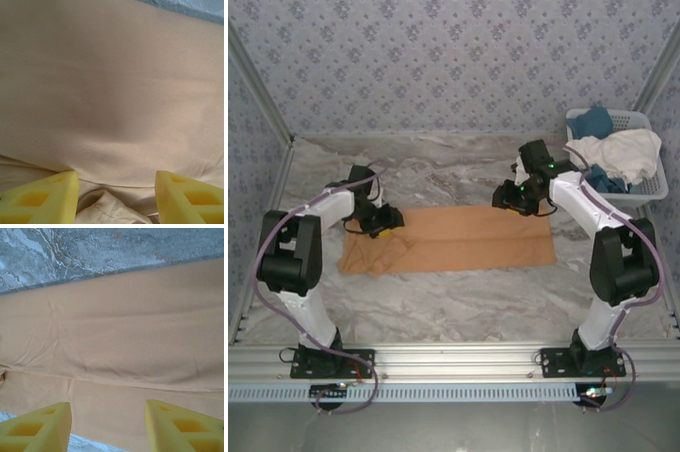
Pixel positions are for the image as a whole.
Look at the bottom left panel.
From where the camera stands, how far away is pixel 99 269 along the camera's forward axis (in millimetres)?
200

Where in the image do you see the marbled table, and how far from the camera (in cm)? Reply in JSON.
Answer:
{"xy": [49, 256], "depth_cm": 22.4}

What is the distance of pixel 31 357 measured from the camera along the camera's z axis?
27.5 centimetres

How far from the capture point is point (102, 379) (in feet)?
0.74

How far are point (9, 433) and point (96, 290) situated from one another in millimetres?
170

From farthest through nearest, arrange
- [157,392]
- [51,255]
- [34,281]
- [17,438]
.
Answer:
[34,281]
[51,255]
[157,392]
[17,438]

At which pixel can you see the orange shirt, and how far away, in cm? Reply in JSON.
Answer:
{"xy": [142, 345], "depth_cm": 19.6}

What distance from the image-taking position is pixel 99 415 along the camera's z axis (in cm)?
24.0

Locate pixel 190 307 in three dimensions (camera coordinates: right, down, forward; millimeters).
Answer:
(72, -30, 169)

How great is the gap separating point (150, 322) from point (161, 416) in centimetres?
12.6

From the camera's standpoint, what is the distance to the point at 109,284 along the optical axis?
19.8cm

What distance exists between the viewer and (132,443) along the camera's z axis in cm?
22.7

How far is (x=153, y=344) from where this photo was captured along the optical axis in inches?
7.49

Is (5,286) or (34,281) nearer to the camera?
(34,281)

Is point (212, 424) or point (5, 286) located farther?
point (5, 286)

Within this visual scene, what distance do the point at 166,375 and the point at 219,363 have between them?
49 millimetres

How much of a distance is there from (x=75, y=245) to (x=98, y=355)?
0.13 metres

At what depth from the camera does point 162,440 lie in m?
0.07

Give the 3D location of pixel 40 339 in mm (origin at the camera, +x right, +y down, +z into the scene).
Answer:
(-103, -1, 259)
